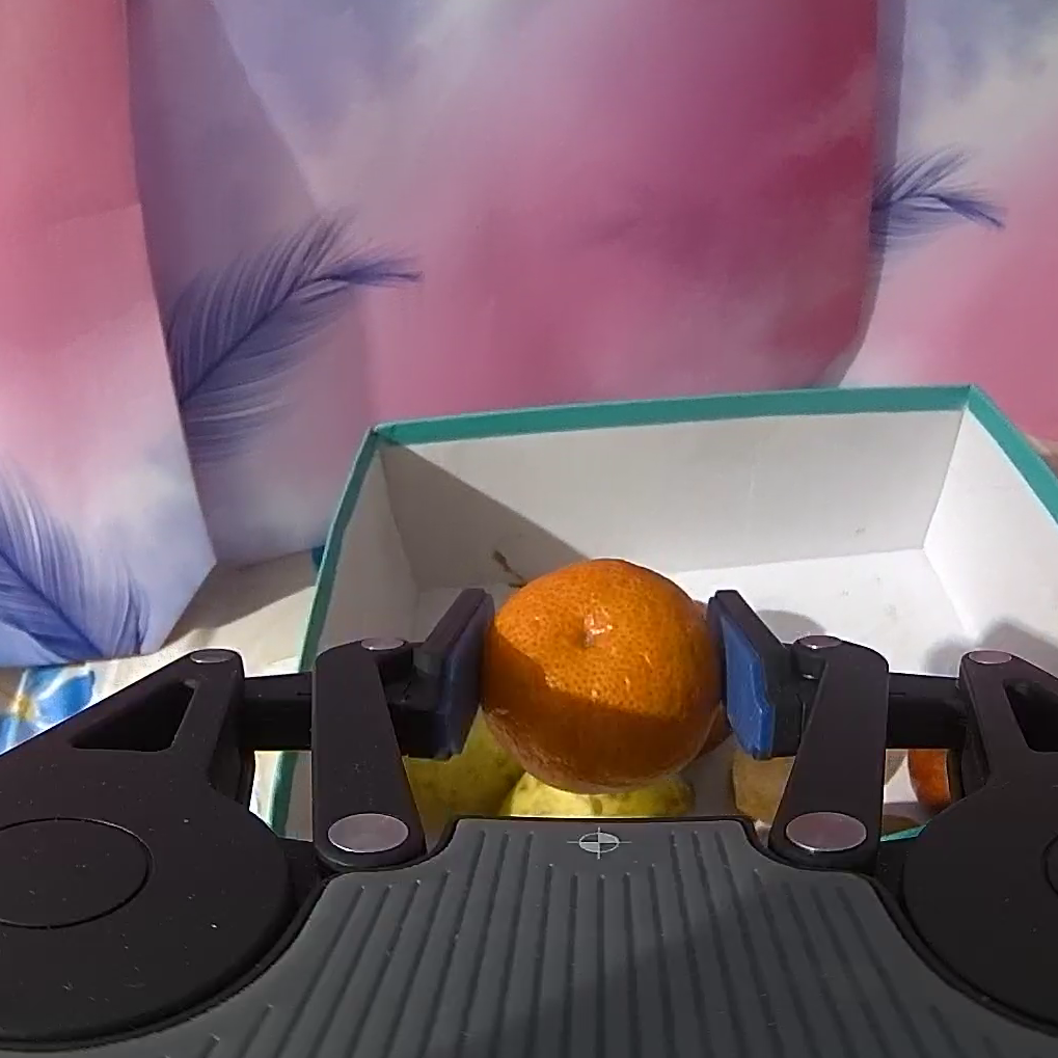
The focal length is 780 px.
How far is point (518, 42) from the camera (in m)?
0.323
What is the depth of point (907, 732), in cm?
8.8
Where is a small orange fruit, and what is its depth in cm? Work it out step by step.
Location: (602, 669)
Edge pixels: (489, 721), (709, 634)
Size in the image = sqrt((709 - 489)^2 + (721 - 634)^2) = 237 px
True size: about 3.7 cm
Depth = focal length * true size / size in the image = 780 * 3.7 / 237 = 12.2 cm
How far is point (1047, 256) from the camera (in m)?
0.417
